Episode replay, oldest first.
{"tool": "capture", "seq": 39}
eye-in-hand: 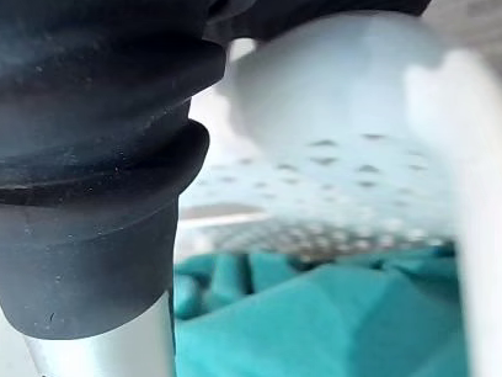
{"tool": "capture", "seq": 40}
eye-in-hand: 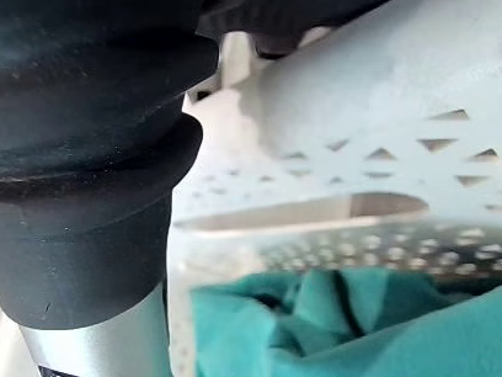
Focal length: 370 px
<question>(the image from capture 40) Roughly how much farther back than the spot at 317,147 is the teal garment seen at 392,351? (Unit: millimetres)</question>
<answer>Around 33 mm</answer>
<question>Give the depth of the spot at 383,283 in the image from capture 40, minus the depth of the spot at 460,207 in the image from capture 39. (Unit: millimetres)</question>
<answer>97 mm</answer>
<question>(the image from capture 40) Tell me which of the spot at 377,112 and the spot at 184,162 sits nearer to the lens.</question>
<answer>The spot at 184,162</answer>
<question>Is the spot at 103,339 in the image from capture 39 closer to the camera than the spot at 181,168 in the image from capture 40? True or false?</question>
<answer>False</answer>
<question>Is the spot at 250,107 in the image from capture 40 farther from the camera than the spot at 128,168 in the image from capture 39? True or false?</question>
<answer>True</answer>
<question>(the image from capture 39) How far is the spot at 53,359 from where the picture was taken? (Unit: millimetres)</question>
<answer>Around 84 mm</answer>
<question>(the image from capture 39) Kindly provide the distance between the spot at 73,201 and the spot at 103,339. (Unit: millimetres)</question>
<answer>Around 44 mm</answer>
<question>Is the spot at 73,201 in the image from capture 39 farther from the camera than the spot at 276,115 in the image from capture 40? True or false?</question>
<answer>False</answer>
